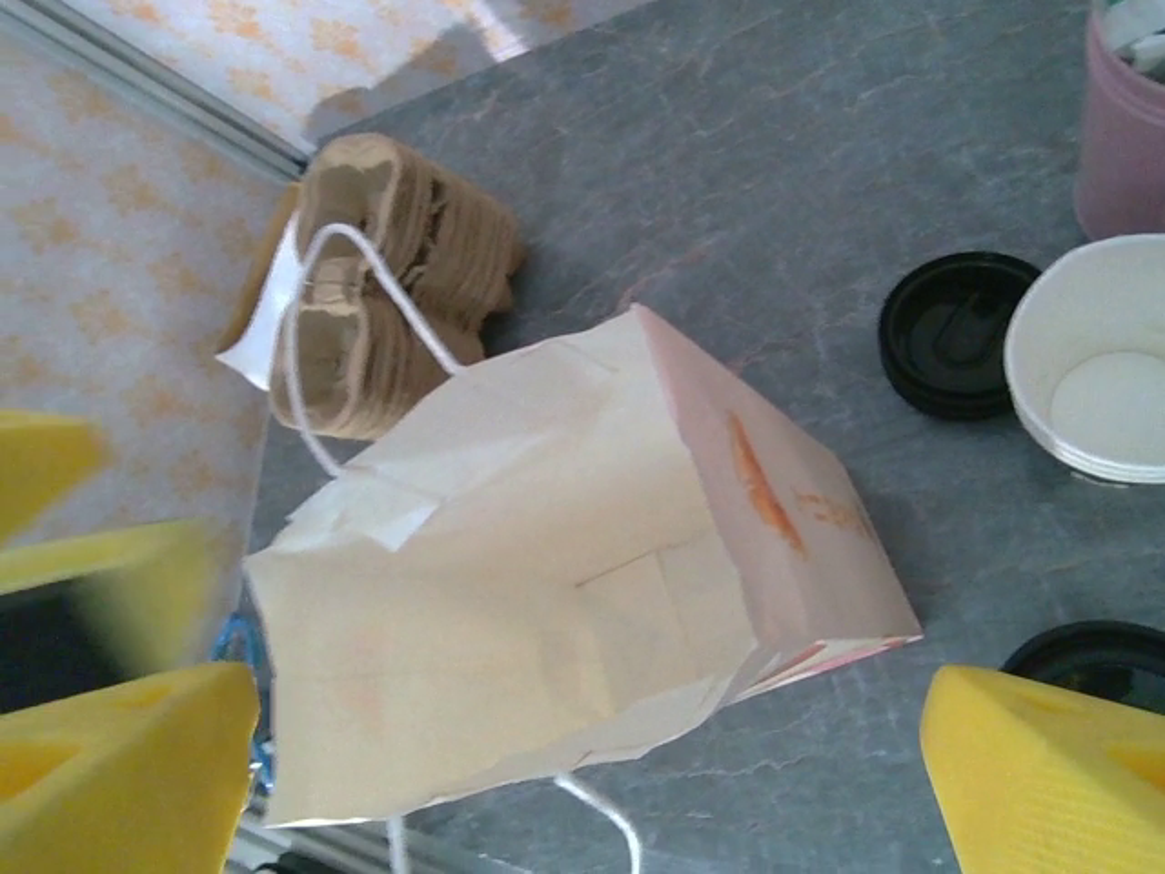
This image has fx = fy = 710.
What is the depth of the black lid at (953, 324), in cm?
39.0
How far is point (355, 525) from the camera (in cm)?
27.4
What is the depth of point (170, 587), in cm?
17.1
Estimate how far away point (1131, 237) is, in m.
0.27
